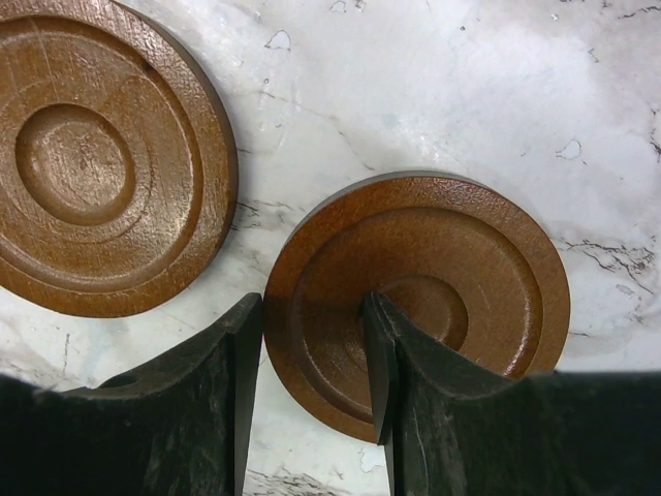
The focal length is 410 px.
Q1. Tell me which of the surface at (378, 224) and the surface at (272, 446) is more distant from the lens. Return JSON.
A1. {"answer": "surface at (272, 446)"}

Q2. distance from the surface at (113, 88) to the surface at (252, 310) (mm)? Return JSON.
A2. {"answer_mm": 83}

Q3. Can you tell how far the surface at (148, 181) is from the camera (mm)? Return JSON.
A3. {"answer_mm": 137}

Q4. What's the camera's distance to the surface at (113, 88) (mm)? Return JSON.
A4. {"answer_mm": 128}

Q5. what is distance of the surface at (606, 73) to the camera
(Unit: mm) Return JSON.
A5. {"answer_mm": 128}

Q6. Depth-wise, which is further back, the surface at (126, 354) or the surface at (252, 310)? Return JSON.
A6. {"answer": "surface at (126, 354)"}

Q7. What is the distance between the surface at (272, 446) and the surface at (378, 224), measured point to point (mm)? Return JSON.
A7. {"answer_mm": 115}

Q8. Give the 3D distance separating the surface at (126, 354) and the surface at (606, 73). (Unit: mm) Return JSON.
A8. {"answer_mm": 205}

